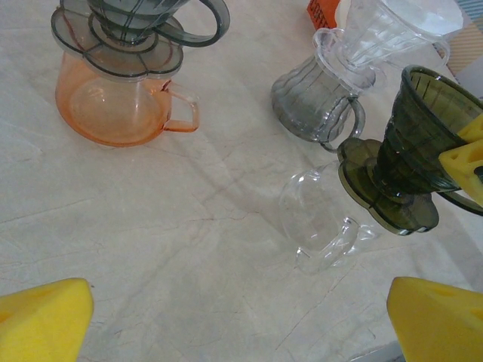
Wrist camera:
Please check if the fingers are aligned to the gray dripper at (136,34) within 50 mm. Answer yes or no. no
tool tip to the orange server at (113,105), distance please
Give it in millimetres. ~263 mm
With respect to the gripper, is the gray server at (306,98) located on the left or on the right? right
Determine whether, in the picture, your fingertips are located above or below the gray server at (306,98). below
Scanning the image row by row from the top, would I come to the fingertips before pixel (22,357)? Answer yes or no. yes
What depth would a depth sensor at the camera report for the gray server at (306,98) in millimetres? ~340 mm
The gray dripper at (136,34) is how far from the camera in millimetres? ~206 mm
